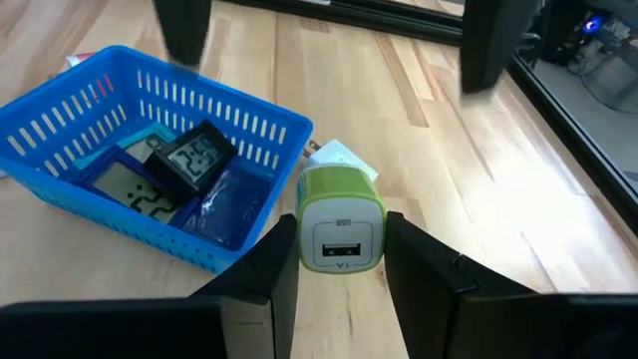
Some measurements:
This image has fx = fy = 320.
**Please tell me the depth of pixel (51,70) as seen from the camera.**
About 10.8 inches

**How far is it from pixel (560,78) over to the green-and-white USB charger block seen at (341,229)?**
About 128.9 inches

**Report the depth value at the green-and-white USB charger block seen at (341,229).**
About 4.0 inches

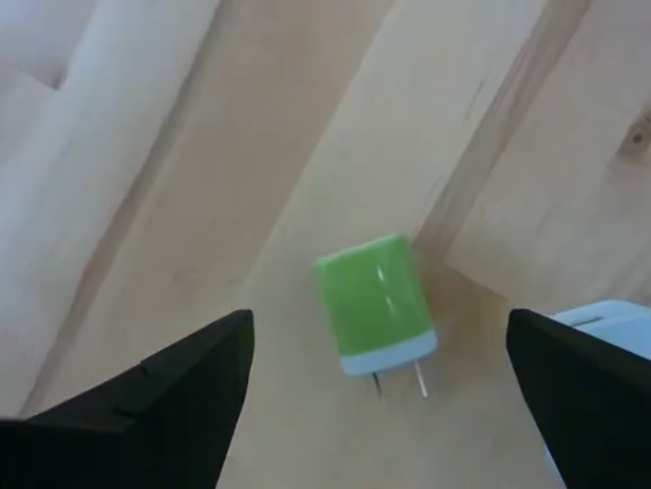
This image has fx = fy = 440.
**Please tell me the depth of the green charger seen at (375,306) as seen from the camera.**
About 4.8 inches

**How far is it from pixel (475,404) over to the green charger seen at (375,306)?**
About 2.3 inches

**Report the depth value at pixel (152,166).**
About 6.0 inches

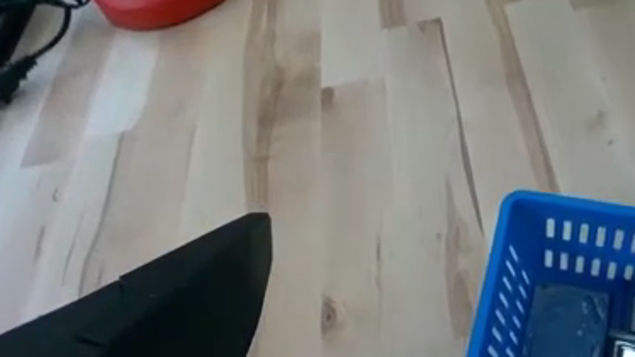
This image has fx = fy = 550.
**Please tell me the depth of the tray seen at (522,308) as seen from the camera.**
About 9.5 inches

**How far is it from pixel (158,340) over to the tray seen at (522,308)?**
About 8.0 inches

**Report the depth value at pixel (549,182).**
About 11.0 inches

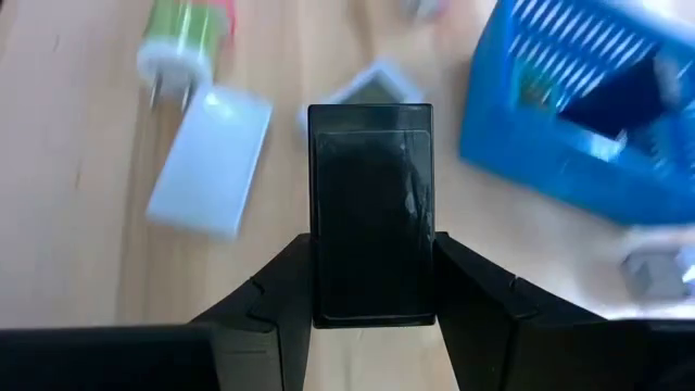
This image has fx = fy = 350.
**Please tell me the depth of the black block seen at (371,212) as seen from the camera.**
About 3.7 inches

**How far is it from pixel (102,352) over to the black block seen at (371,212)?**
About 2.7 inches

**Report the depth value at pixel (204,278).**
About 5.6 inches

